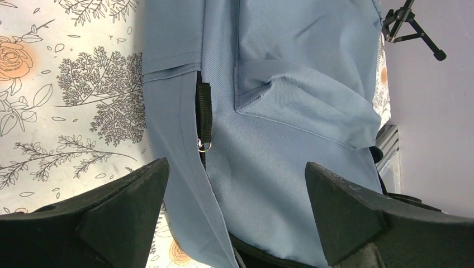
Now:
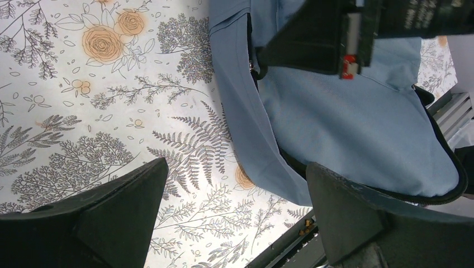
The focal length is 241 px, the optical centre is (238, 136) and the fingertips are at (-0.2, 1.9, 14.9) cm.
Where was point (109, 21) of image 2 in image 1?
out of view
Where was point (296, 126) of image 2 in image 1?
[247, 207]
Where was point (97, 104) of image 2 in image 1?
out of view
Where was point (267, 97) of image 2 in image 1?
[215, 173]
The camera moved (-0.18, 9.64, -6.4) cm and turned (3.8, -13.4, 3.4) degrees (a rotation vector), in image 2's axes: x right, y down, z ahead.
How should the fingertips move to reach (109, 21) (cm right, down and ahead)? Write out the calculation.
Match in image 1: out of view, so can't triangulate
Depth by eye ≈ 26.4 cm
Right of the camera ≈ -14.3 cm
Down from the camera ≈ -12.8 cm
Offset = (right, down, depth) - fingertips = (-14.3, -12.8, 26.4) - (-0.2, 1.9, 14.9) = (-14.1, -14.7, 11.5) cm
Would the fingertips close on that exact spot? no
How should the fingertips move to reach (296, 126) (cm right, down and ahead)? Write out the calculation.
Match in image 1: (247, 207)
Lens distortion: small
Without the rotation = (247, 207) rotated by (-3.8, 13.4, -3.4) degrees = (311, 226)
Disparity in y = 226 - 126 = 100 px
Pixels from centre = 226 - 136 = 90 px
Depth = (focal length · move down - pixels from centre · move ahead) / disparity = (241 · 9.64 - 90 · (-6.4)) / 100 = (2323.24 - (-576)) / 100 = 2899.24 / 100 = 29.0 cm
Right of the camera = (x - centre x) · depth / focal length = (296 - 238) · 29.0 / 241 = 7.0 cm
Down from the camera = (y - centre y) · depth / focal length = (126 - 136) · 29.0 / 241 = -1.2 cm
Offset = (right, down, depth) - fingertips = (7.0, -1.2, 29.0) - (-0.2, 1.9, 14.9) = (7.2, -3.1, 14.1) cm
Would the fingertips close on that exact spot? no
